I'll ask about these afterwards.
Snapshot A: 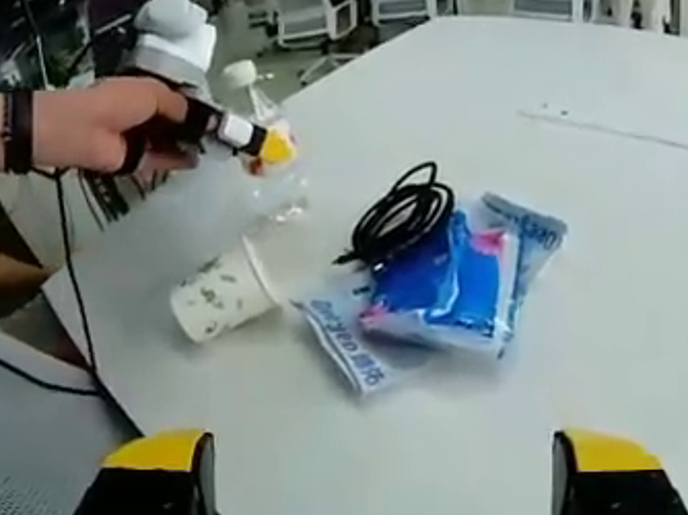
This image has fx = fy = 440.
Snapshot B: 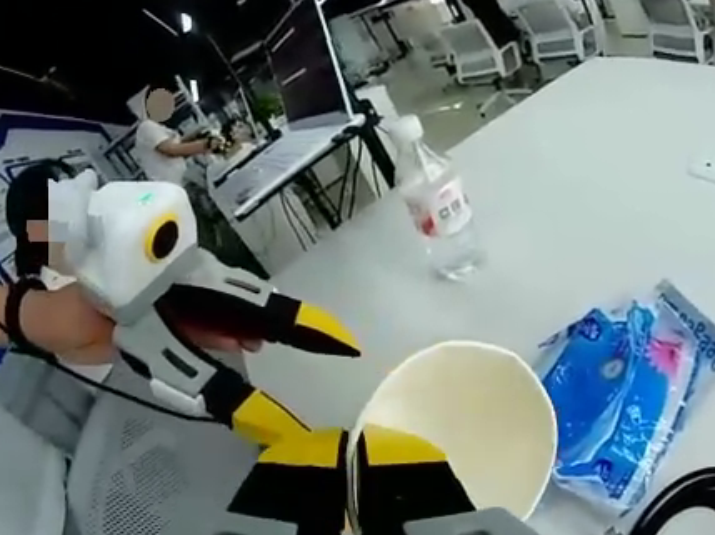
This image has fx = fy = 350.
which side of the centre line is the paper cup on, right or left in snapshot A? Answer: left
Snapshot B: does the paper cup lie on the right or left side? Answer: right
